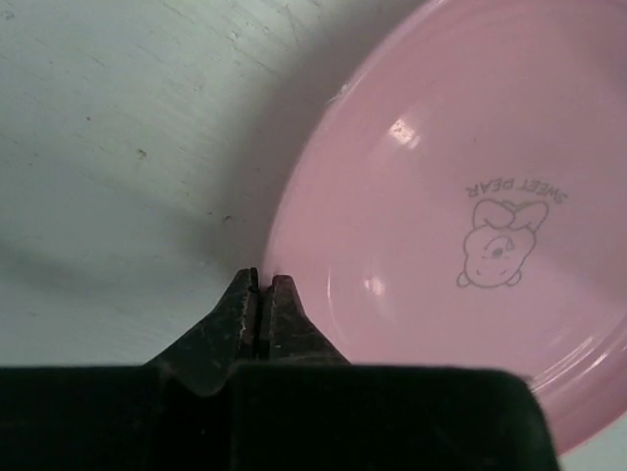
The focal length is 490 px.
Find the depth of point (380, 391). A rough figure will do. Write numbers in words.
three centimetres
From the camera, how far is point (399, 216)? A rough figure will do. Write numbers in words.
seventeen centimetres
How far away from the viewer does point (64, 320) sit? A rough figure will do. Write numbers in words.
sixteen centimetres
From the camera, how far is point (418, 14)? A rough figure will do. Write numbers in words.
thirteen centimetres
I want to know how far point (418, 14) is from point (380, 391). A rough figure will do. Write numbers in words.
twelve centimetres
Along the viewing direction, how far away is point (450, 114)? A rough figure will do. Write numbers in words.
sixteen centimetres
